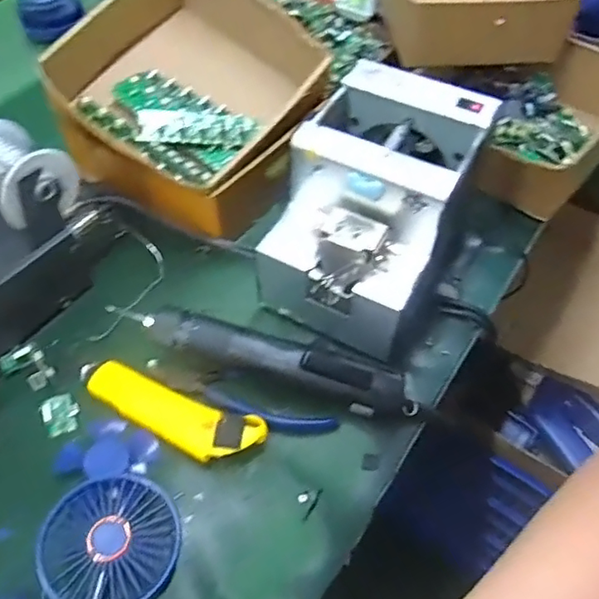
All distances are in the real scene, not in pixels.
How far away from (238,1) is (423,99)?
0.252 metres

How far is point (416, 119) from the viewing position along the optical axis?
0.451 meters

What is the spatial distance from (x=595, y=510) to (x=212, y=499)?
9.50 inches

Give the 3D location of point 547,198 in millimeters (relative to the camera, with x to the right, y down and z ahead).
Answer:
(244, -99, 560)

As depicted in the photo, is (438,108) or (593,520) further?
(438,108)

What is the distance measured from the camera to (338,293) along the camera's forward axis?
0.427 metres

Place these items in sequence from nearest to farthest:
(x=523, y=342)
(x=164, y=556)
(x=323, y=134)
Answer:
(x=164, y=556)
(x=323, y=134)
(x=523, y=342)

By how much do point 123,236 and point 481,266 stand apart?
13.42 inches

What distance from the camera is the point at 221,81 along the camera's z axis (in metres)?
0.630

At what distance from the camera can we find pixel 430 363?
0.475m

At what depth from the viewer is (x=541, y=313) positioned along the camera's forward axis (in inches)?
35.05

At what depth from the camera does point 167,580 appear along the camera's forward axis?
0.357m

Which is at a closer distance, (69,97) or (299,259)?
(299,259)

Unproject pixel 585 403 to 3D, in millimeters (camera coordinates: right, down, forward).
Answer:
(388, 141, 775)

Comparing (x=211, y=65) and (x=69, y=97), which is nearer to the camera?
(x=69, y=97)

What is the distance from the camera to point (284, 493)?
400 millimetres

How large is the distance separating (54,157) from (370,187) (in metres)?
0.239

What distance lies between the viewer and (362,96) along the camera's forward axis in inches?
18.16

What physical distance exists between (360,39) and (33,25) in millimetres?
456

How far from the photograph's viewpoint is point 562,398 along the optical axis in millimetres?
787

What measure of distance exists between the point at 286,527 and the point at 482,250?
0.314m

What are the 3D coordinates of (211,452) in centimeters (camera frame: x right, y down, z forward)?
(-6.2, 10.8, 40.3)

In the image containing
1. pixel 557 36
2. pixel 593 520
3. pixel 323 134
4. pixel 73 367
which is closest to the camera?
pixel 593 520
